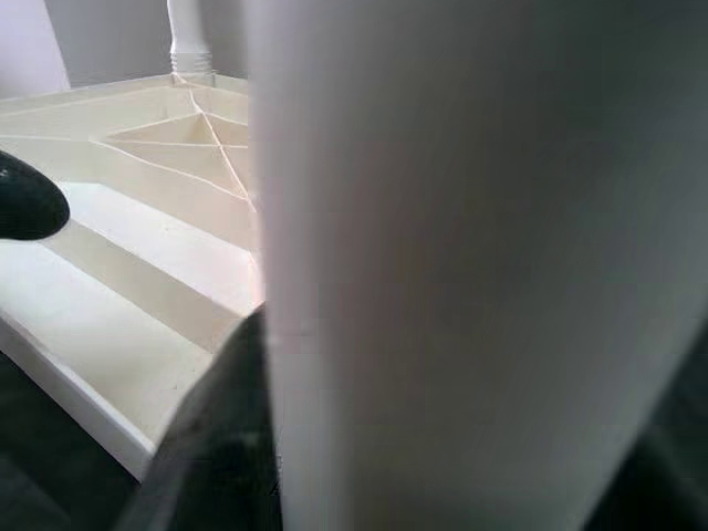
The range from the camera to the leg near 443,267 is five centimetres.
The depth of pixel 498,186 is four centimetres.
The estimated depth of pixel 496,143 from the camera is four centimetres.
